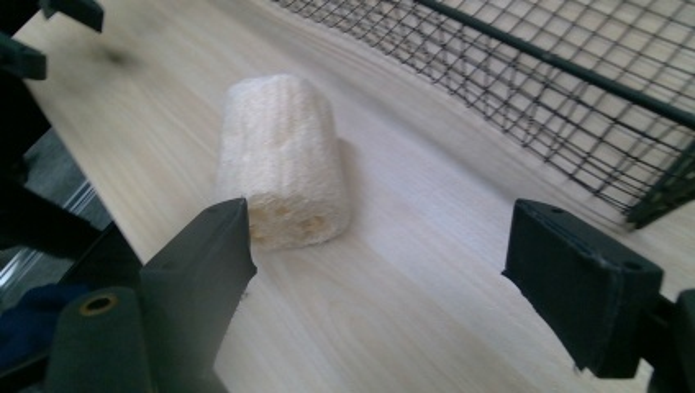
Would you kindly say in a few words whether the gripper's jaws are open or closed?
Open, spread apart
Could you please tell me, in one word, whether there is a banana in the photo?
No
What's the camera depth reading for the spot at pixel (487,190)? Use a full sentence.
The camera sees the spot at pixel (487,190) at a depth of 0.185 m.
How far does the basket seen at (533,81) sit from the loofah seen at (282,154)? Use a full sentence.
Measured in 3D, the distance from the loofah seen at (282,154) to the basket seen at (533,81) is 0.145 m.
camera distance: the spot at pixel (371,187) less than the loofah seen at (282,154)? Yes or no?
No.
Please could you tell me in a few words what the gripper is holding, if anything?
Nothing is held
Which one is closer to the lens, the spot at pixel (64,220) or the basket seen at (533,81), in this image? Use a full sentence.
Comparing the spot at pixel (64,220) and the basket seen at (533,81), the smaller distance from the camera belongs to the basket seen at (533,81).
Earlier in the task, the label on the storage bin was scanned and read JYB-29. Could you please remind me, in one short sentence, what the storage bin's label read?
The storage bin's label read JYB-29.
